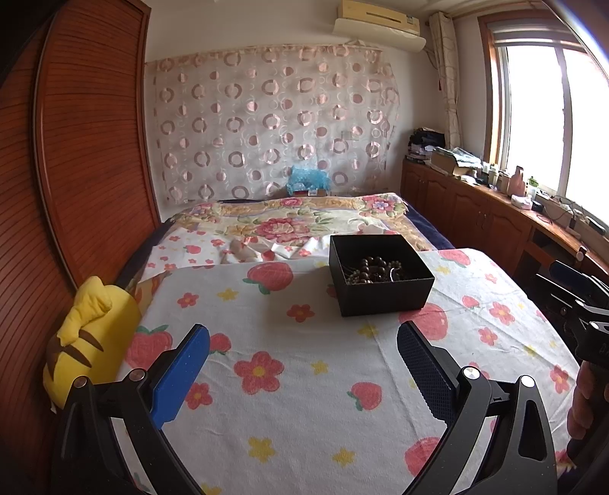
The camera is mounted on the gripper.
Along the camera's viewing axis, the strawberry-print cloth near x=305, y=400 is 0.2 m out.
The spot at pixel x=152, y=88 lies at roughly 1.3 m from the camera.
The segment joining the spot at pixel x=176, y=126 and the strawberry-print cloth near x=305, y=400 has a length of 2.2 m.
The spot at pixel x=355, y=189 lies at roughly 2.1 m from the camera.
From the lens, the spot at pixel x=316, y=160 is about 2.0 m away.
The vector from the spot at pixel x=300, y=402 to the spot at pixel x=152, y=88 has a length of 2.5 m.
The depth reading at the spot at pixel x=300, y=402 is 0.2 m.
